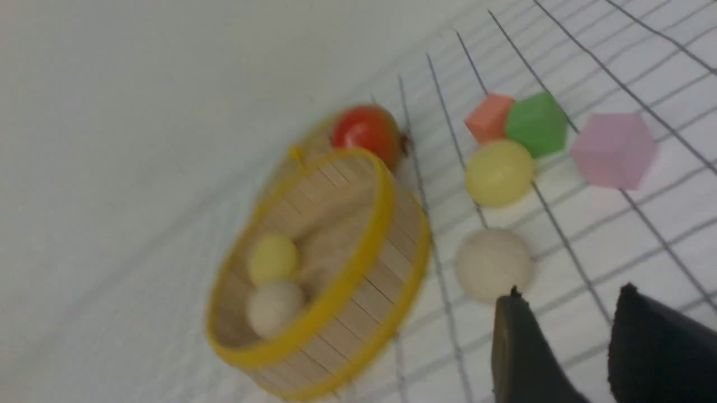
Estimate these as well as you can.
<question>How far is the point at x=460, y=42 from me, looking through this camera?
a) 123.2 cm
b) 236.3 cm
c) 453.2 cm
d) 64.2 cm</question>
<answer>d)</answer>
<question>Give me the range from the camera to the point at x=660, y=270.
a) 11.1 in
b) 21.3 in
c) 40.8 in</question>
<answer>a)</answer>
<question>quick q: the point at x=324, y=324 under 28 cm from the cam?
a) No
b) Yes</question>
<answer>a)</answer>
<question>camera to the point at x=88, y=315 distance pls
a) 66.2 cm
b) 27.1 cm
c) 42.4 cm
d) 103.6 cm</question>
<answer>d)</answer>
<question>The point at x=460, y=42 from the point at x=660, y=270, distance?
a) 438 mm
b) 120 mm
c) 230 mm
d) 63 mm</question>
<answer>a)</answer>
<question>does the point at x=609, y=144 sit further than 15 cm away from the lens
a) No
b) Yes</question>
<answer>b)</answer>
